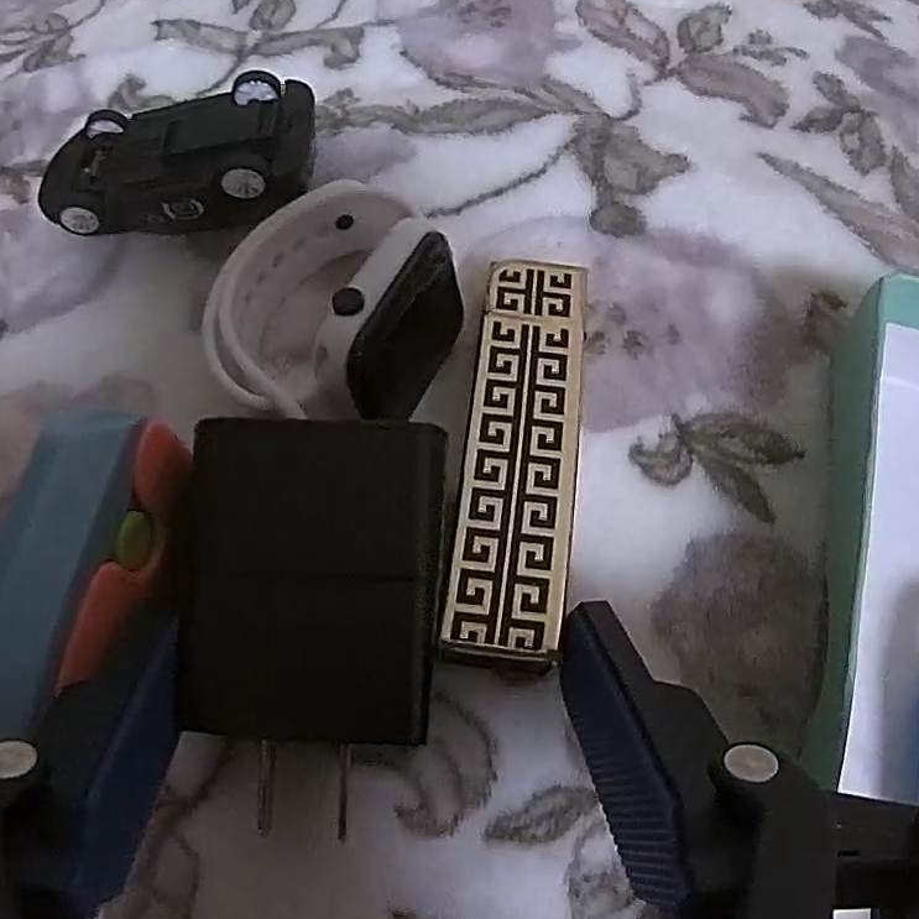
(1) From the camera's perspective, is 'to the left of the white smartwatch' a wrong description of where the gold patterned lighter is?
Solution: yes
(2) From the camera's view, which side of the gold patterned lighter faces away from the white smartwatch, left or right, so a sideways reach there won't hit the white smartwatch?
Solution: right
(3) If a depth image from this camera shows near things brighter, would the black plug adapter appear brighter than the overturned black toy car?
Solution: yes
